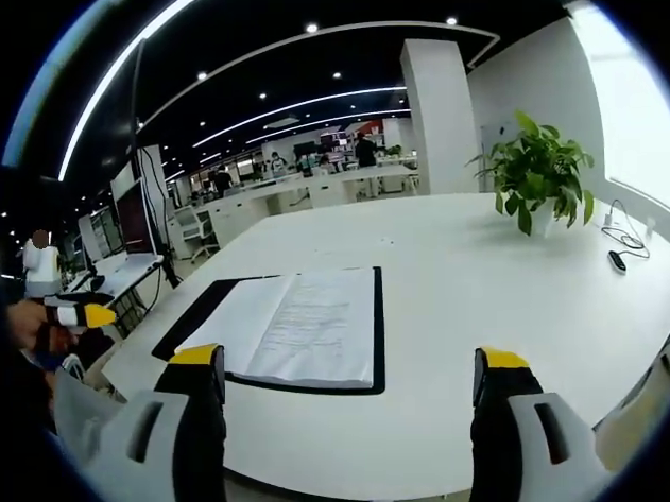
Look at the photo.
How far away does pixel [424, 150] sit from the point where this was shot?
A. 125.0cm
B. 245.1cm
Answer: B
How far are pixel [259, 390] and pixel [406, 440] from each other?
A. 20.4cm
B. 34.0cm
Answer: A
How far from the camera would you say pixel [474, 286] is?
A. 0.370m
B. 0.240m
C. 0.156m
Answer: A
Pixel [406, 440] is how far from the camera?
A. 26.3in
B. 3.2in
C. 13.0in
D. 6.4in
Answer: D
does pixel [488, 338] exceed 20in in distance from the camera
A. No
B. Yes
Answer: A
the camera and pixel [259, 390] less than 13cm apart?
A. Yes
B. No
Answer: B
